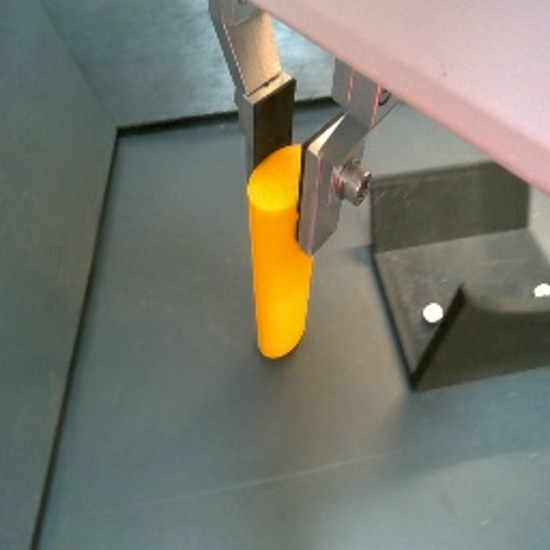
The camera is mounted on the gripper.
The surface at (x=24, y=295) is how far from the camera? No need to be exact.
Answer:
The distance between the camera and the surface at (x=24, y=295) comes out to 0.20 metres.
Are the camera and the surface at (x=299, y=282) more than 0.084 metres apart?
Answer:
yes
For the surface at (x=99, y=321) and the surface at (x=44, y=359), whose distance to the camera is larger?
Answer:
Measured from the camera, the farther of the surface at (x=99, y=321) and the surface at (x=44, y=359) is the surface at (x=99, y=321).
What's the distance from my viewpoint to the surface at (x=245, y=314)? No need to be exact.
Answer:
Looking through the camera, the surface at (x=245, y=314) is about 0.23 metres away.
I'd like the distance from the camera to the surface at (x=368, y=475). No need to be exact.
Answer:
The photo places the surface at (x=368, y=475) at a depth of 0.18 metres.
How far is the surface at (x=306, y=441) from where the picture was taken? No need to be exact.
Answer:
Seen from the camera, the surface at (x=306, y=441) lies at a depth of 0.19 metres.
